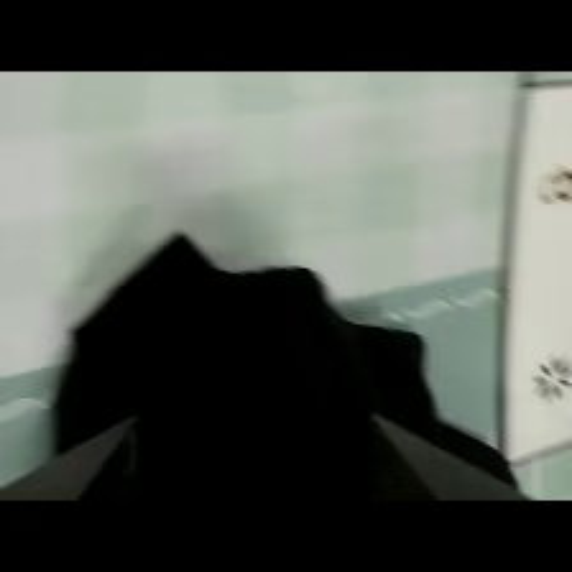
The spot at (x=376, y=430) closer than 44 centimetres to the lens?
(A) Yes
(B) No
A
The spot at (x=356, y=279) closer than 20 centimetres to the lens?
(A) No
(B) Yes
A
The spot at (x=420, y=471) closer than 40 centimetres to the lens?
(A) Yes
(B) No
A
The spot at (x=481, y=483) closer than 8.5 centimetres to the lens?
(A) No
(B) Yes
A
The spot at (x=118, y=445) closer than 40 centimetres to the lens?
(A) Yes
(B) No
A
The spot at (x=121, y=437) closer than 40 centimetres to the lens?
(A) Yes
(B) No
A
